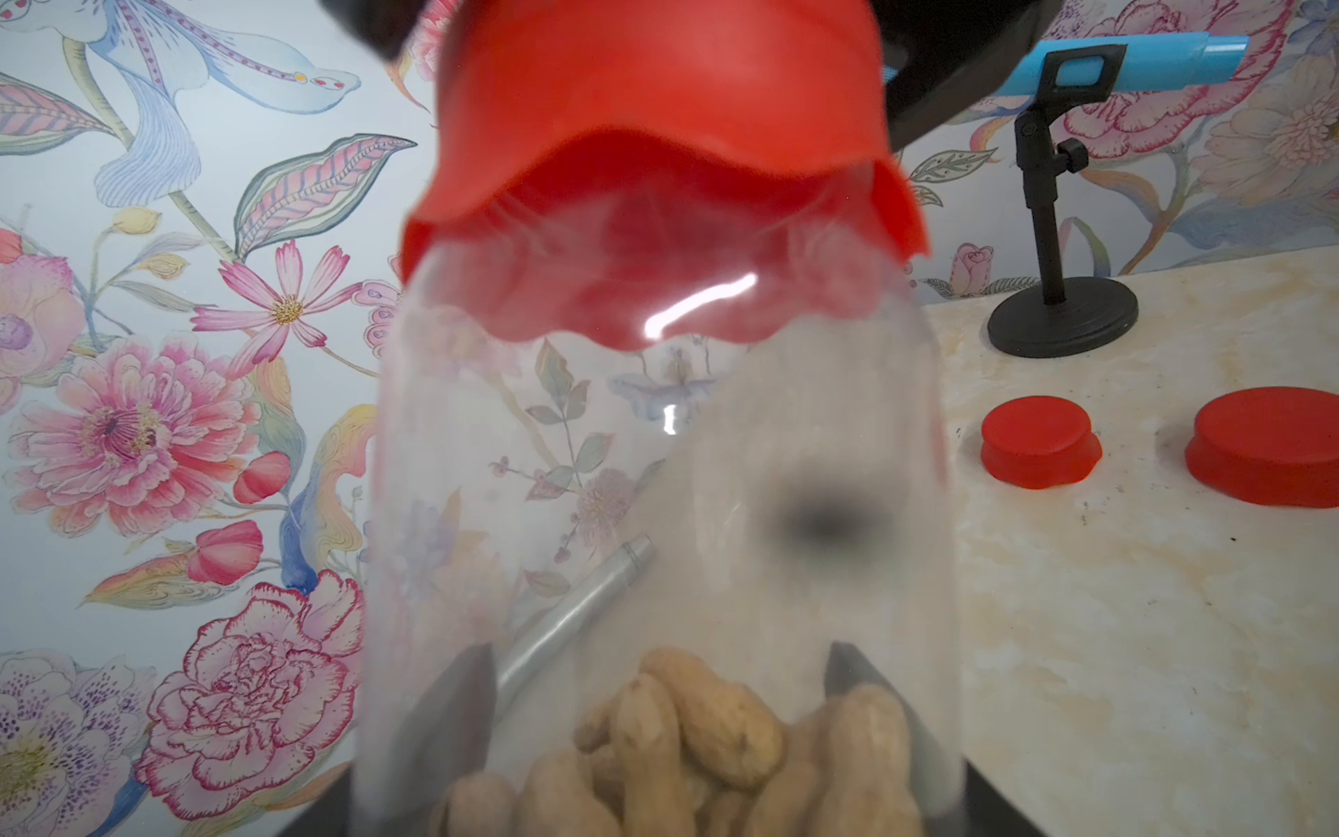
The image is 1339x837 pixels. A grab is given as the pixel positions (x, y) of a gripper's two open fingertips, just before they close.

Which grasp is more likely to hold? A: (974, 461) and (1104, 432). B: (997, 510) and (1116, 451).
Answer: A

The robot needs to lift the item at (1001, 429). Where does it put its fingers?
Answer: [[969, 452], [1117, 444]]

